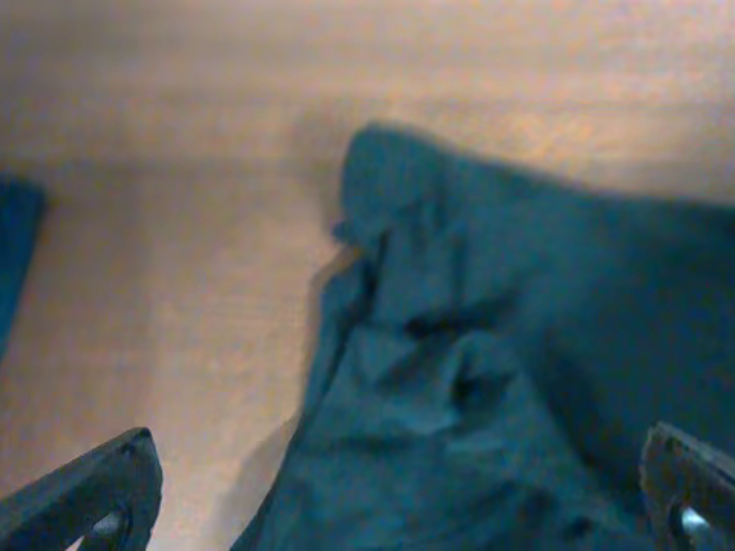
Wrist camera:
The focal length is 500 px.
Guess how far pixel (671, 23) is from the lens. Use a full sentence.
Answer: The distance from the camera to pixel (671, 23) comes out to 30.6 cm.
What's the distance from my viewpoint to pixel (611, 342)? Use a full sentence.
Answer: Relative to the camera, pixel (611, 342) sits at a depth of 25.7 cm.
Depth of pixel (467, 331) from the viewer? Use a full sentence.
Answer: Pixel (467, 331) lies at roughly 25.9 cm from the camera.
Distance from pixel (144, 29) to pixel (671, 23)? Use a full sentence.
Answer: Pixel (671, 23) and pixel (144, 29) sit about 34.9 cm from each other.
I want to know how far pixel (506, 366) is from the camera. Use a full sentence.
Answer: From the lens, pixel (506, 366) is about 25.8 cm away.
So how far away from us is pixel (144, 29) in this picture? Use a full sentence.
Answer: From where the picture was taken, pixel (144, 29) is about 34.5 cm away.
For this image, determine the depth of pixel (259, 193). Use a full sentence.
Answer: The photo places pixel (259, 193) at a depth of 30.3 cm.
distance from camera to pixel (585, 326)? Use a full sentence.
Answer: Pixel (585, 326) lies at roughly 26.0 cm from the camera.
